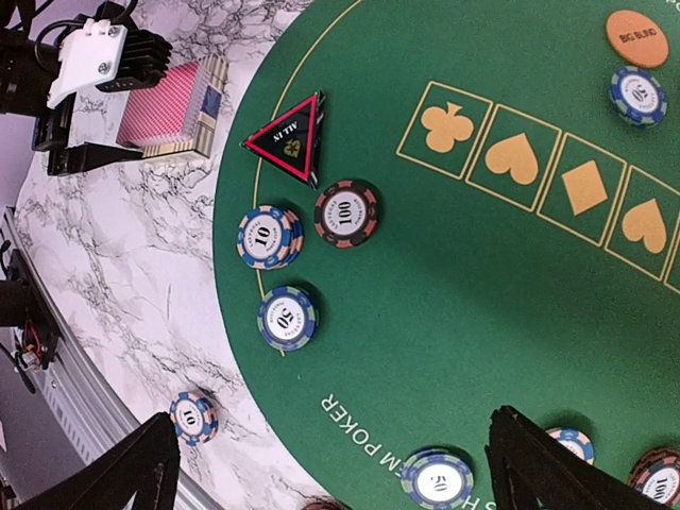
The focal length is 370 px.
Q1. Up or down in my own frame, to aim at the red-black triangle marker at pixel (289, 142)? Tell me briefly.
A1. Direction: up.

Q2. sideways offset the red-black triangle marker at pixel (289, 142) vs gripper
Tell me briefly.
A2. 2.8 cm to the left to line up with the red-black triangle marker at pixel (289, 142).

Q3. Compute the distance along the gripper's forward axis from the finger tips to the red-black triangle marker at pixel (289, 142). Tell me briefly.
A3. 17.8 cm.

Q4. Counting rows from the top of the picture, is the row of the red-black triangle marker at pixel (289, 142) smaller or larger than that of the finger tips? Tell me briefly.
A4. The row number is smaller for the red-black triangle marker at pixel (289, 142).

